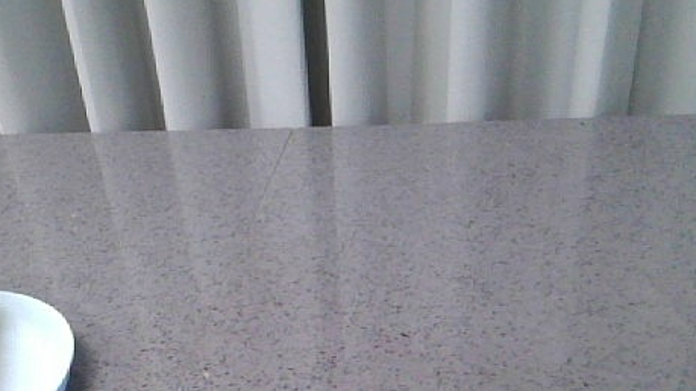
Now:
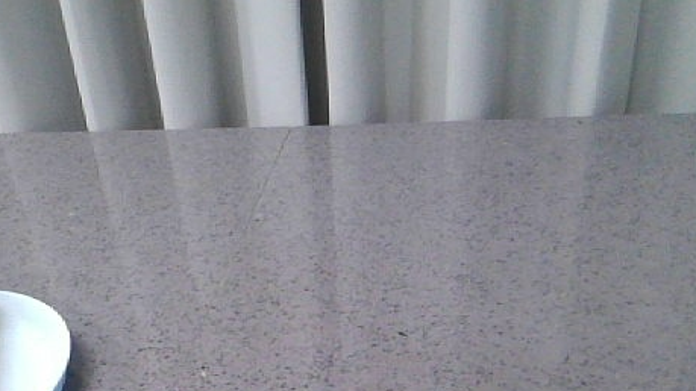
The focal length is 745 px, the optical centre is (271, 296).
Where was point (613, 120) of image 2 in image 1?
[615, 122]
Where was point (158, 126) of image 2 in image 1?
[160, 127]
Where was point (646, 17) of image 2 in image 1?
[648, 18]
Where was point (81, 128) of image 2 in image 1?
[83, 129]
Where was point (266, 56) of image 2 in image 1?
[268, 58]
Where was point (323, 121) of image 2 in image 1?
[325, 123]
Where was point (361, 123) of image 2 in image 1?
[363, 124]
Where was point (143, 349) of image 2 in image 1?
[145, 350]
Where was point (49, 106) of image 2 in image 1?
[51, 107]
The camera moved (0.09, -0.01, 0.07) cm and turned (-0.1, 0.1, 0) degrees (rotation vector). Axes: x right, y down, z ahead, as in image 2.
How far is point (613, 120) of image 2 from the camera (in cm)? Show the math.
In image 1: (615, 122)
Lens distortion: small
Without the rotation = (615, 122) rotated by (0.1, -0.1, 0) degrees = (614, 121)
Parallax in x = 614 - 613 = 1 px, too small to triangulate
Depth by eye ≈ 68.8 cm
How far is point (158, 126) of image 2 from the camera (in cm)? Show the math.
In image 1: (160, 127)
Lens distortion: small
Without the rotation = (160, 127) rotated by (0.1, -0.1, 0) degrees = (159, 126)
Parallax in x = 159 - 158 = 1 px, too small to triangulate
Depth by eye ≈ 82.1 cm
